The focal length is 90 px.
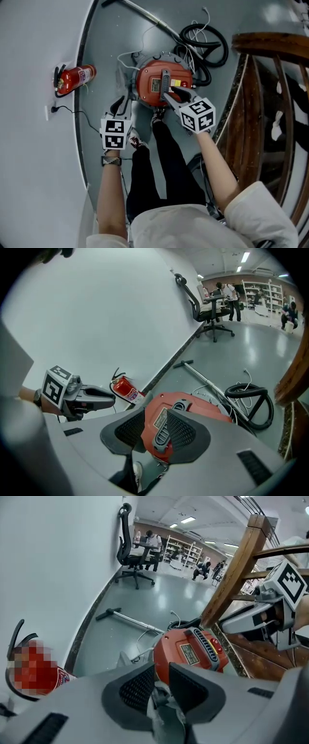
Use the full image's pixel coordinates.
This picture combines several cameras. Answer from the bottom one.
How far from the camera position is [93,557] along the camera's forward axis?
0.607m

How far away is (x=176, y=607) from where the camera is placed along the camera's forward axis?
121.7 cm

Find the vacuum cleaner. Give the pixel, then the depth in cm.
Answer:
(189,651), 23.2 cm

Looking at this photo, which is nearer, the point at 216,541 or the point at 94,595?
the point at 94,595

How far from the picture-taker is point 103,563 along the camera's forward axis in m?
0.855

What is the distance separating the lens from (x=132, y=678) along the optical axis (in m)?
0.072

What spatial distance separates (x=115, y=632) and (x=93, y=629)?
18.9cm

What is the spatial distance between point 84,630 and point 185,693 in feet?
2.632

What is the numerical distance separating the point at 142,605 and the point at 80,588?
0.663 metres

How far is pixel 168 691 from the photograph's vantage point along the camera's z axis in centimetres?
15.2

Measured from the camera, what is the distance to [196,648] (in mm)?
242

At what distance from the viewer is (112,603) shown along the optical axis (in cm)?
98.0

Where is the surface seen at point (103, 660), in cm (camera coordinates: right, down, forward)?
(-34.5, 26.5, 54.3)

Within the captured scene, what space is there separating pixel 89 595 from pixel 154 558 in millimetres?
1010

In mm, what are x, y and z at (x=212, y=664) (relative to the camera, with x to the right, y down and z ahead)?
(136, 108, 181)

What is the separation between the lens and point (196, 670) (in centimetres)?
7.6

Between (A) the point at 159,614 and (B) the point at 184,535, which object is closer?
(A) the point at 159,614

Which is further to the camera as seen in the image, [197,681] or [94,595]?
[94,595]
